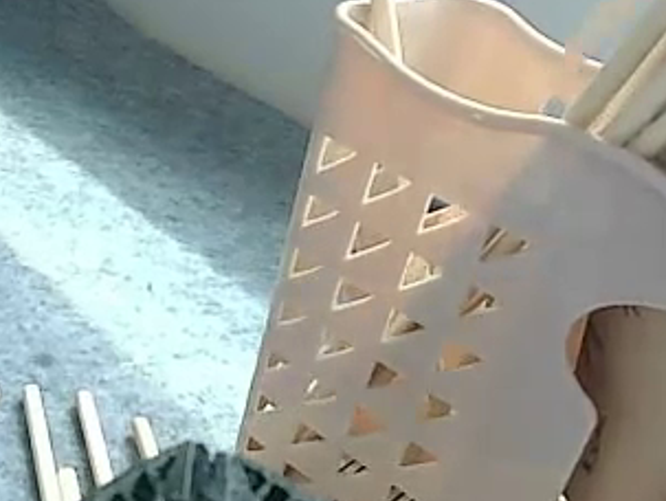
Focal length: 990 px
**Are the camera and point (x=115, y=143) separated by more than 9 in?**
Yes.

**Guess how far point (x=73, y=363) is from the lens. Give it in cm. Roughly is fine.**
35 cm.

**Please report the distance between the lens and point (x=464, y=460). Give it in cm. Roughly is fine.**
That's 24 cm.

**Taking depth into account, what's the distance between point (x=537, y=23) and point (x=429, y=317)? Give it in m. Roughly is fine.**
It comes to 0.32 m.

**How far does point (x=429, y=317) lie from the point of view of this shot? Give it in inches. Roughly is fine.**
Looks like 9 in.

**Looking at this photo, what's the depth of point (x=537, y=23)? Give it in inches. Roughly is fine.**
About 20 in.

